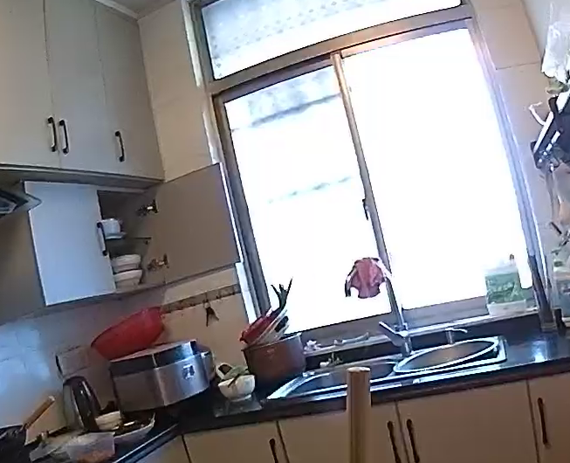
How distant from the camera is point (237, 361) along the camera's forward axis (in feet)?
7.113

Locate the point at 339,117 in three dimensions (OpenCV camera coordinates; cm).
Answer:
(21.6, -48.3, 220.8)

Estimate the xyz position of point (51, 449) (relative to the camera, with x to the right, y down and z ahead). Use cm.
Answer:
(-77.1, 64.3, 150.7)

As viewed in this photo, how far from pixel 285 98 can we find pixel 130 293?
3.439ft

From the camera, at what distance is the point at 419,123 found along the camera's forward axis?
6.800ft

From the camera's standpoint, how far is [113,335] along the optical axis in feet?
6.678

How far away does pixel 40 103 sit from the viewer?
170.0 centimetres

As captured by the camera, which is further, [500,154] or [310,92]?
[310,92]

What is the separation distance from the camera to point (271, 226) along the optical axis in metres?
2.297

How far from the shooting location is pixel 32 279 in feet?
5.365

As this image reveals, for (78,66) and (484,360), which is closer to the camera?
(484,360)

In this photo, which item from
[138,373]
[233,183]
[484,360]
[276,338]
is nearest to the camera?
[484,360]

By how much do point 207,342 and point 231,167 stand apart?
0.758 m

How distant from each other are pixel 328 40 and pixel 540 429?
1.727 meters

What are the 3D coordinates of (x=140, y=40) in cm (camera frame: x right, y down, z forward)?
(-69.1, -94.4, 240.2)

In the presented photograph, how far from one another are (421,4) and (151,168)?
131.7 cm

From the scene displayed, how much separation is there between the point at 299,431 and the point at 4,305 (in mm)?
1116

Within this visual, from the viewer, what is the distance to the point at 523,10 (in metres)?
1.828

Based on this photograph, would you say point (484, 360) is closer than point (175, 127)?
Yes

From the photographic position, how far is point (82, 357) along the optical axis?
2066mm

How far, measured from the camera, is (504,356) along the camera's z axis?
1.395 m

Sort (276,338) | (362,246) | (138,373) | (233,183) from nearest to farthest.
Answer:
(138,373) < (276,338) < (362,246) < (233,183)

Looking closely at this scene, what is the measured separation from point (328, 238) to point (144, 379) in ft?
3.070
